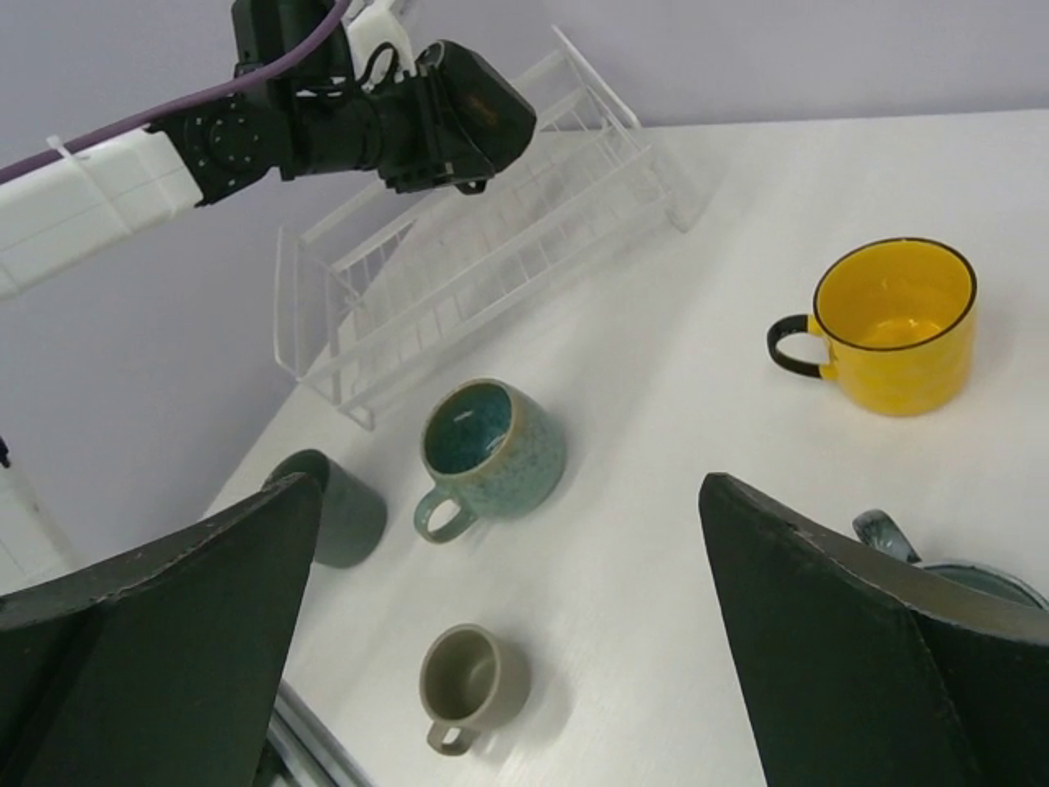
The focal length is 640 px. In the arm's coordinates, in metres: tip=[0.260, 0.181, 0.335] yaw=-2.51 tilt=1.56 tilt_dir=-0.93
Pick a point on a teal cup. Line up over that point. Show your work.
Teal cup: at (512, 433)
Where the gripper would land: (777, 744)
Gap right in the image ≈ -0.129 m
Gap up in the image ≈ 0.210 m
Image right, in the arm's axes = (cos(yaw), sin(yaw)) = (cos(-2.51), sin(-2.51)) = (-0.807, -0.590)
Image up, in the arm's axes = (-sin(yaw), cos(yaw)) = (0.590, -0.807)
Move = gap right × image right + gap up × image up = -0.129 × (-0.807, -0.590) + 0.210 × (0.590, -0.807) = (0.228, -0.093) m
Goal = tip + move = (0.260, 0.181) + (0.228, -0.093) = (0.488, 0.088) m
Length of the move = √(0.228² + (-0.093)²) = 0.246 m
Lined up before the move (within 0.02 m)? 0.246 ≥ 0.02, so no
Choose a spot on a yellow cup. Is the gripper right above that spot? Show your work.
Yellow cup: at (894, 307)
Where the gripper would land: (777, 744)
Gap right in the image ≈ 0.150 m
Gap up in the image ≈ 0.254 m
Image right, in the arm's axes = (cos(yaw), sin(yaw)) = (cos(-2.51), sin(-2.51)) = (-0.807, -0.590)
Image up, in the arm's axes = (-sin(yaw), cos(yaw)) = (0.590, -0.807)
Move = gap right × image right + gap up × image up = 0.150 × (-0.807, -0.590) + 0.254 × (0.590, -0.807) = (0.029, -0.293) m
Goal = tip + move = (0.260, 0.181) + (0.029, -0.293) = (0.289, -0.112) m
Length of the move = √(0.029² + (-0.293)²) = 0.294 m
Lined up (within 0.02 m)? 0.294 ≥ 0.02, so no
